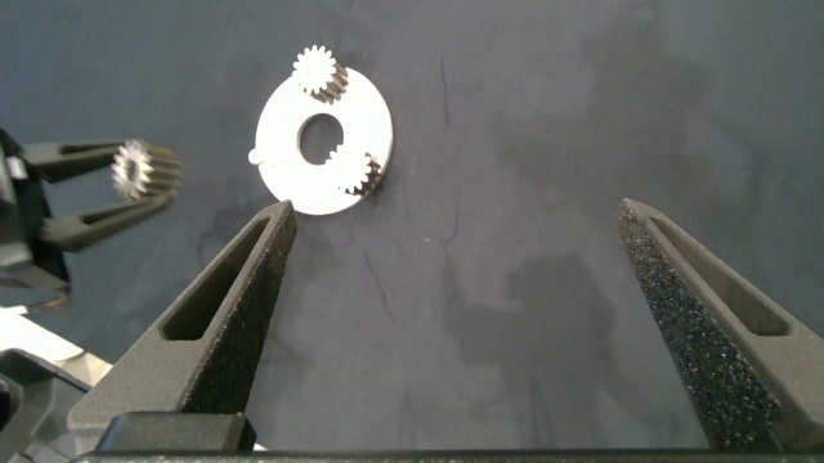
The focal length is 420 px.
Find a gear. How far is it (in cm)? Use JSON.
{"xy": [318, 72], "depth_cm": 35.6}
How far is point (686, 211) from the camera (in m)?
0.305
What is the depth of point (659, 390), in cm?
30.7
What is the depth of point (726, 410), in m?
0.079
